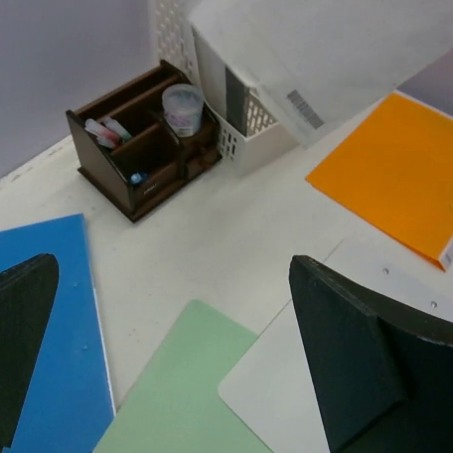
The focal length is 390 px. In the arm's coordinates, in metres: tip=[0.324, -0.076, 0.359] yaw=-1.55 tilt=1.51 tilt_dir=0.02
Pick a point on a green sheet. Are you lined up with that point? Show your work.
Green sheet: at (172, 412)
Spot straight below the gripper: (178, 418)
Gap right in the picture: about -0.007 m
Gap up in the picture: about 0.006 m
Picture right, in the arm's axes = (cos(yaw), sin(yaw)) = (cos(-1.55), sin(-1.55)) = (0.021, -1.000)
Picture up, in the arm's axes = (-sin(yaw), cos(yaw)) = (1.000, 0.021)
Move = gap right * picture right + gap up * picture up = -0.007 * (0.021, -1.000) + 0.006 * (1.000, 0.021) = (0.006, 0.007) m
New position = tip + move = (0.324, -0.076) + (0.006, 0.007) = (0.330, -0.069) m
Length of the move = sqrt(0.006^2 + 0.007^2) = 0.009 m
Lined up (within 0.02 m)? 0.009 < 0.02, so yes
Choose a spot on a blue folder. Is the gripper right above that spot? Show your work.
Blue folder: at (69, 405)
Spot straight below the gripper: (178, 418)
Gap right in the picture: about -0.125 m
Gap up in the picture: about 0.013 m
Picture right, in the arm's axes = (cos(yaw), sin(yaw)) = (cos(-1.55), sin(-1.55)) = (0.021, -1.000)
Picture up, in the arm's axes = (-sin(yaw), cos(yaw)) = (1.000, 0.021)
Move = gap right * picture right + gap up * picture up = -0.125 * (0.021, -1.000) + 0.013 * (1.000, 0.021) = (0.010, 0.125) m
New position = tip + move = (0.324, -0.076) + (0.010, 0.125) = (0.334, 0.049) m
Length of the move = sqrt(0.010^2 + 0.125^2) = 0.125 m
Lined up (within 0.02 m)? 0.125 >= 0.02, so no
